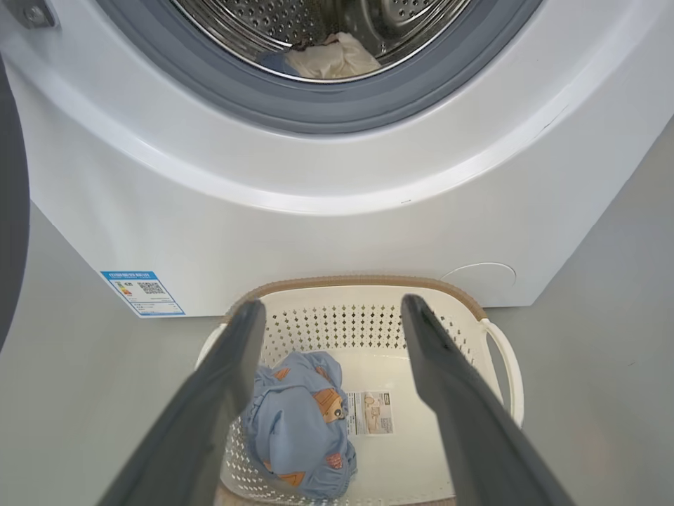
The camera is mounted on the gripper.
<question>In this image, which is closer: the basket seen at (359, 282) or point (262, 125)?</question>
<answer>Point (262, 125) is nearer.</answer>
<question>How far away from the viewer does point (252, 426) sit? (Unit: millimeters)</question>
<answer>Estimated at 326 mm.</answer>
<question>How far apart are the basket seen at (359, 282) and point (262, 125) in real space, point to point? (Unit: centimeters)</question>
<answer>The distance is about 19.2 cm.</answer>
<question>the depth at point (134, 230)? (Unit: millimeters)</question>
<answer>I'd estimate 339 mm.</answer>
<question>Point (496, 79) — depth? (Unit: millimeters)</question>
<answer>I'd say 251 mm.</answer>
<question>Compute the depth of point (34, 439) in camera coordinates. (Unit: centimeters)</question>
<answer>The depth is 40.1 cm.</answer>
